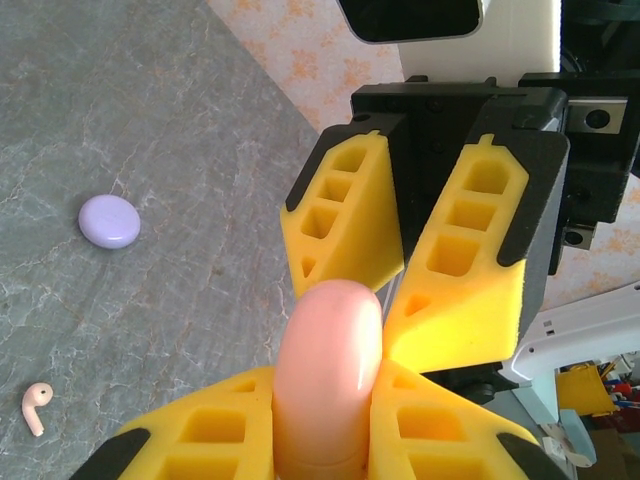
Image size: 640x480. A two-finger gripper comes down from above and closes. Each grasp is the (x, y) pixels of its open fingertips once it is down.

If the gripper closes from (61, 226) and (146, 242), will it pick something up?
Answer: Yes

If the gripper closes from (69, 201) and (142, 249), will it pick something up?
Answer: Yes

